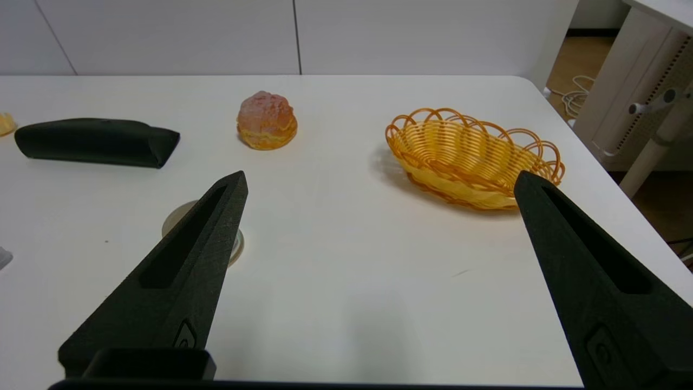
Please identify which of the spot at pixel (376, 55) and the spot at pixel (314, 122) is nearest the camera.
spot at pixel (314, 122)

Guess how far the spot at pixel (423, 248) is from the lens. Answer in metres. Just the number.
0.334

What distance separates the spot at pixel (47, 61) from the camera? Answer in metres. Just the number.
0.615

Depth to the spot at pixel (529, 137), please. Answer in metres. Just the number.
0.472

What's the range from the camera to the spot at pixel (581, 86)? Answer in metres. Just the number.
1.937

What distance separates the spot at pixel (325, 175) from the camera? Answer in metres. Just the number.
0.415

